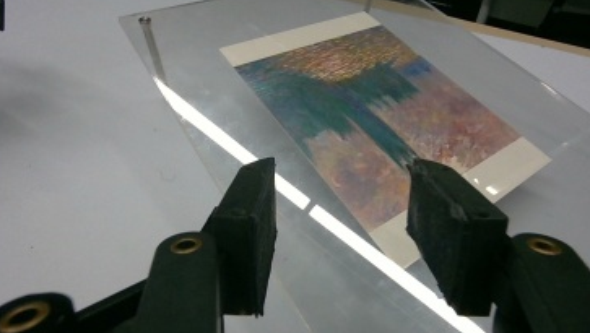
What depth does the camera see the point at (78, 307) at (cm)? 17.1
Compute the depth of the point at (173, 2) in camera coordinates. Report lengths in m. 0.481
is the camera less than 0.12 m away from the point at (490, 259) Yes.
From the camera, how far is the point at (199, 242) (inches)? 2.7
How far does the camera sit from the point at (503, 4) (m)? 1.401
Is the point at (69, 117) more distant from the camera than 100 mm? Yes.
